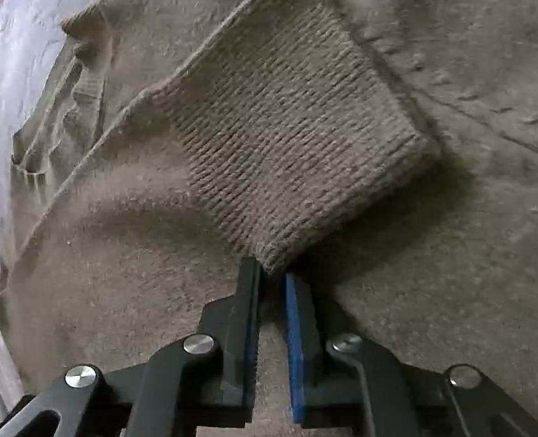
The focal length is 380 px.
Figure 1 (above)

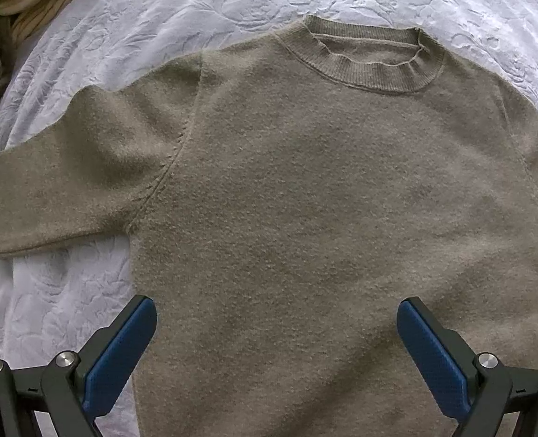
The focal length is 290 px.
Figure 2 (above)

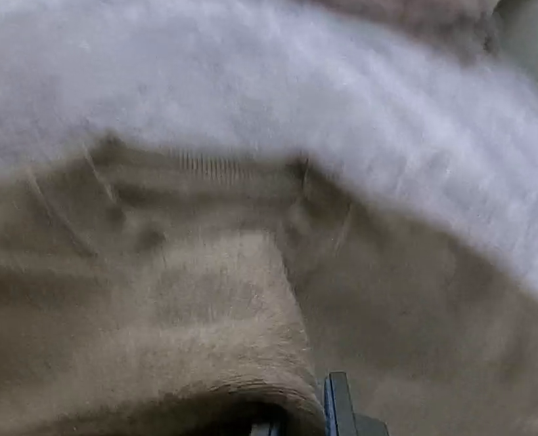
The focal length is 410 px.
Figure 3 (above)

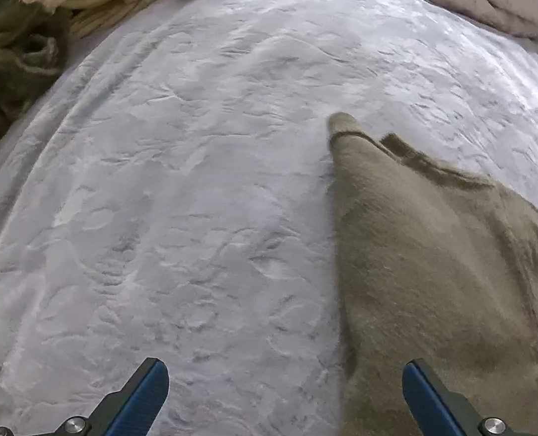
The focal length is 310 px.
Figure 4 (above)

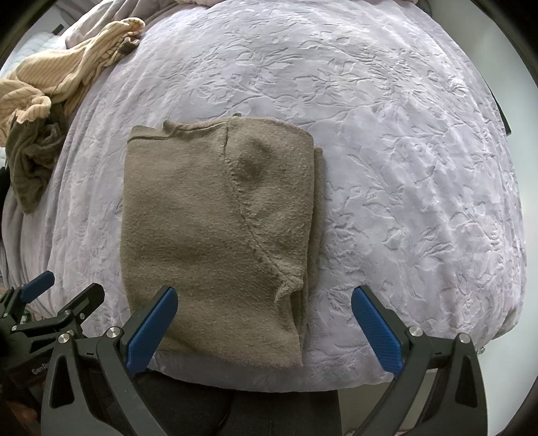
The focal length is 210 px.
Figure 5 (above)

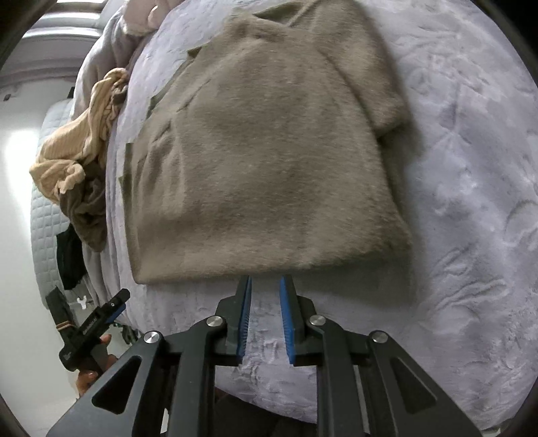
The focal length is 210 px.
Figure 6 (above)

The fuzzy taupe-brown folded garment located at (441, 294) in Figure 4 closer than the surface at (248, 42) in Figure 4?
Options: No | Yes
Yes
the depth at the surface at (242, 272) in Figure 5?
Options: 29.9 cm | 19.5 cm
19.5 cm
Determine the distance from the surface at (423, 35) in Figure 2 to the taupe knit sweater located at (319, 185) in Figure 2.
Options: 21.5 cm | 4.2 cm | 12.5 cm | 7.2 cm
21.5 cm
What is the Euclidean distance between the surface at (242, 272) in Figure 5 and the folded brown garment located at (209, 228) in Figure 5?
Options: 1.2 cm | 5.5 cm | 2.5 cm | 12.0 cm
5.5 cm
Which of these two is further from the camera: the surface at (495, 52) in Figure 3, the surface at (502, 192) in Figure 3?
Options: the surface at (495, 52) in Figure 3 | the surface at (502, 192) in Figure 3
the surface at (495, 52) in Figure 3
